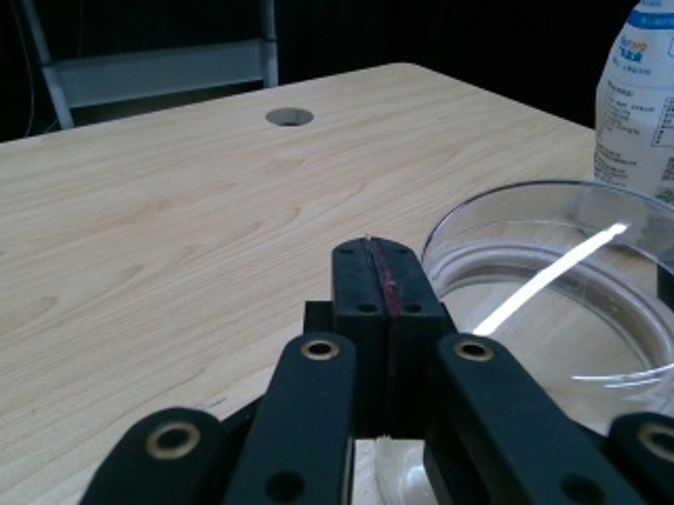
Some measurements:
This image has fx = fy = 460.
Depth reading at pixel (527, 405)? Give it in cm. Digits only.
6.1
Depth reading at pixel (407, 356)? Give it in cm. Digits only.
8.1
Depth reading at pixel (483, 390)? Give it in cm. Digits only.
6.4
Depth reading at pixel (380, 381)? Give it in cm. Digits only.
8.2
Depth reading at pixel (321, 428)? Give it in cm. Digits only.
5.6
